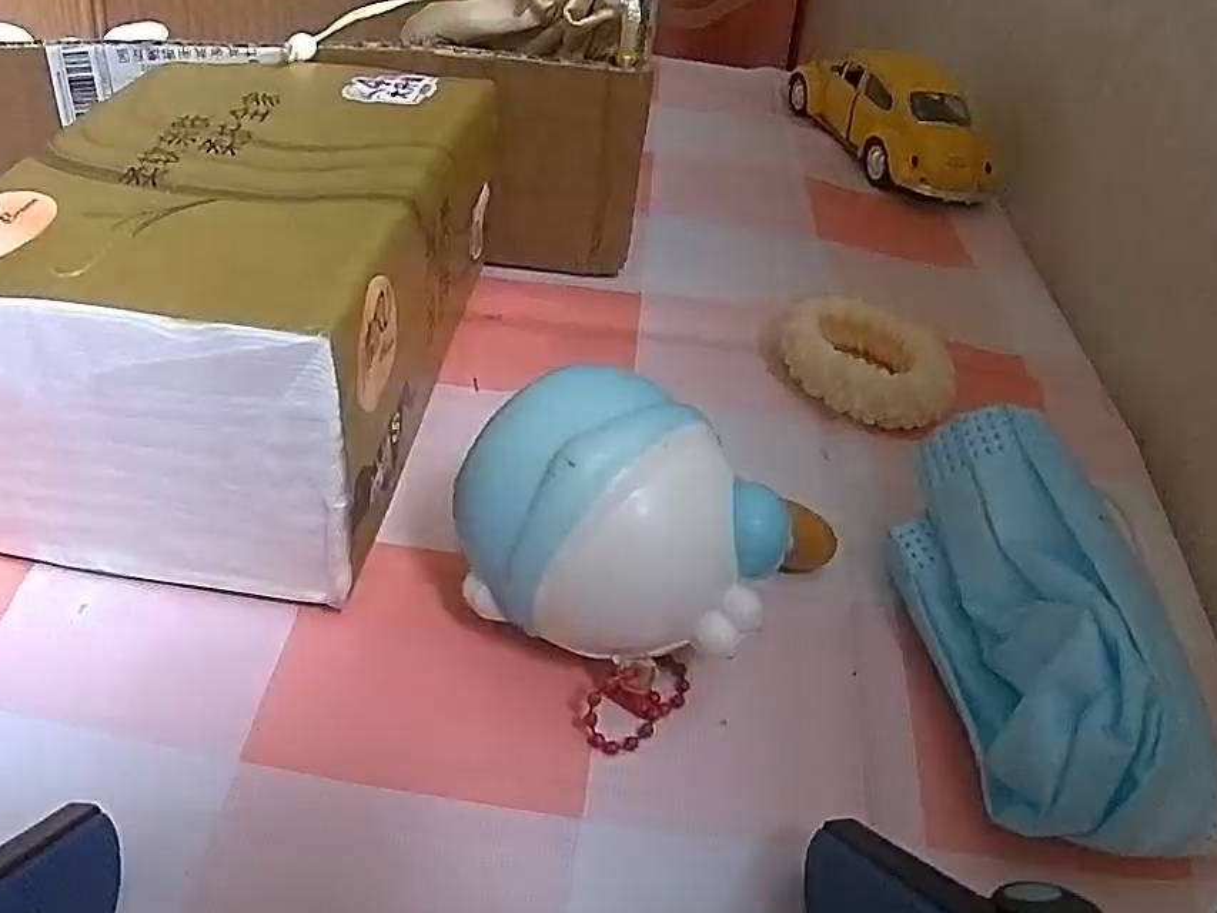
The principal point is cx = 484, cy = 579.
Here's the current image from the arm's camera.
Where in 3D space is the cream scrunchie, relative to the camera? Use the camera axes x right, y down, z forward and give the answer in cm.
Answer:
9.5, -4.8, 23.1
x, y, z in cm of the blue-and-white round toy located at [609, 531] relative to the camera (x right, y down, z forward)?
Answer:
2.1, -0.7, 15.8
